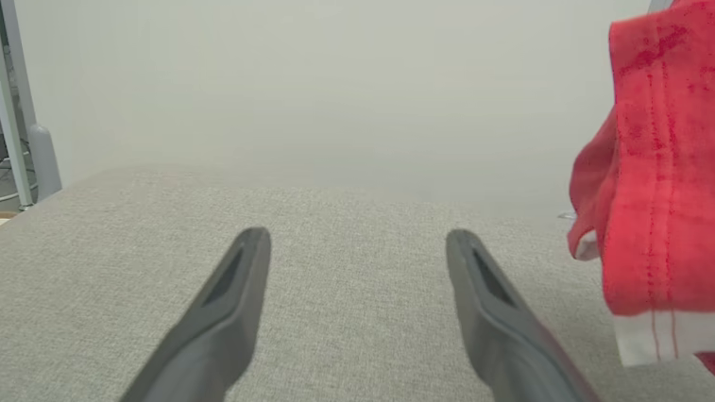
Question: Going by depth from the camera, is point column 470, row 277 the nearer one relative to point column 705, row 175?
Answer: yep

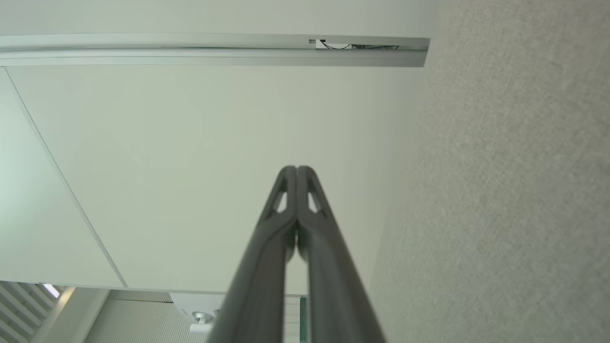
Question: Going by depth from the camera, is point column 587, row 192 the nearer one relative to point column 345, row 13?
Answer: yep

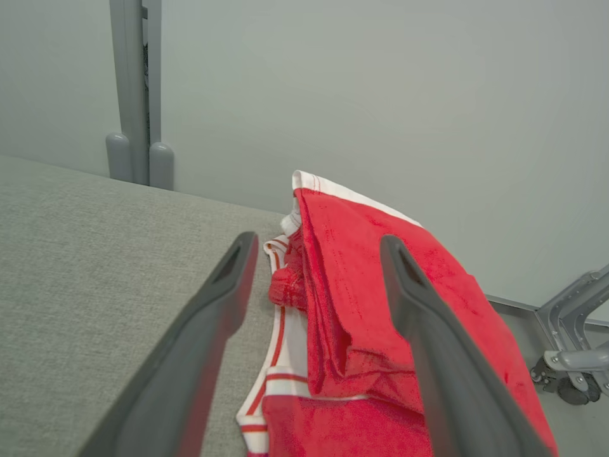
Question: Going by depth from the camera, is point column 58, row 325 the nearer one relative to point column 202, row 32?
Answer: yep

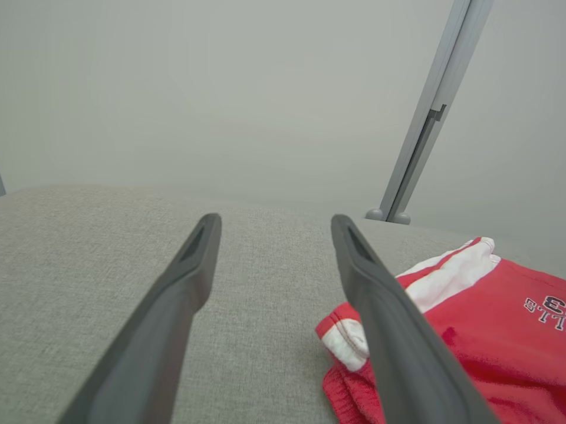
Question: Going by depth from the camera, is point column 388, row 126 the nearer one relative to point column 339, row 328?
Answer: nope

